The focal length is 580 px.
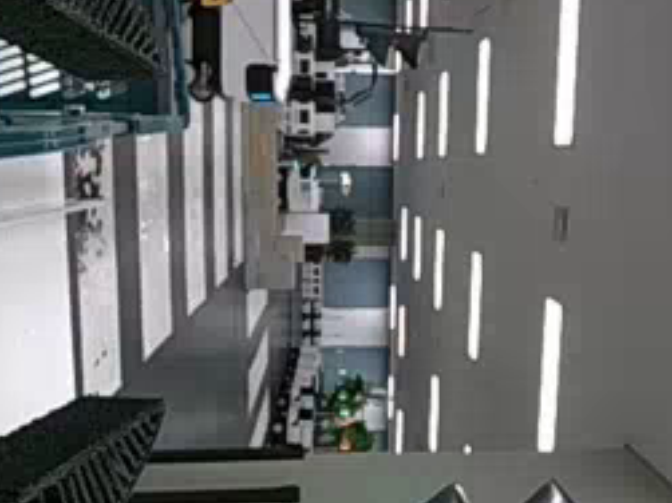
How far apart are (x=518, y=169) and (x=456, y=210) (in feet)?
8.242

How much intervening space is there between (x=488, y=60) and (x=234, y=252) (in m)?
3.392

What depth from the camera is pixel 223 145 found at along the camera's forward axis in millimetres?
5284

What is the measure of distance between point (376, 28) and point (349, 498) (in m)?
5.138

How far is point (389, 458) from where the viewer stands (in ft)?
10.257

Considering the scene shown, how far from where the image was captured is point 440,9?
8.729 meters

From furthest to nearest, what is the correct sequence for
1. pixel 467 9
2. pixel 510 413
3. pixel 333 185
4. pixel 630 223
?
pixel 333 185
pixel 467 9
pixel 510 413
pixel 630 223

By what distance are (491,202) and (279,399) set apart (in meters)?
5.459

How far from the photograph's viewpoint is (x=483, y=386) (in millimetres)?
6311

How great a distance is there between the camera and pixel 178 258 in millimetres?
3844

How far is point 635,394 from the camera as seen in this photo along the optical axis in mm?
3100

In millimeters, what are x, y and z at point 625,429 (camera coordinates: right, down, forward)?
(1660, 1024, 3228)

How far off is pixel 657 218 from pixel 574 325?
1239 mm

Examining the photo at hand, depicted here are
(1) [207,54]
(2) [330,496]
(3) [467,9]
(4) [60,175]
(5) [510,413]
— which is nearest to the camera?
(4) [60,175]

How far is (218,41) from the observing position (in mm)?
3551

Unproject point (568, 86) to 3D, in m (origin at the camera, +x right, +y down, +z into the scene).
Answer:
(1.678, -1.188, 4.035)

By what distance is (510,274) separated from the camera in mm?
5417

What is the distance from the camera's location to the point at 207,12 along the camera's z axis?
353.0cm

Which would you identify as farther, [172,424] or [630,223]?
[172,424]

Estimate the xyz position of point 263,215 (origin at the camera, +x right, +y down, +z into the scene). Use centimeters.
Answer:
(-87.3, -44.8, 722.5)

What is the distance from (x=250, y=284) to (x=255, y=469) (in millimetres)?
3806

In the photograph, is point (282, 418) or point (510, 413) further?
point (282, 418)

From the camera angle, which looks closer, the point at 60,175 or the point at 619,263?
the point at 60,175
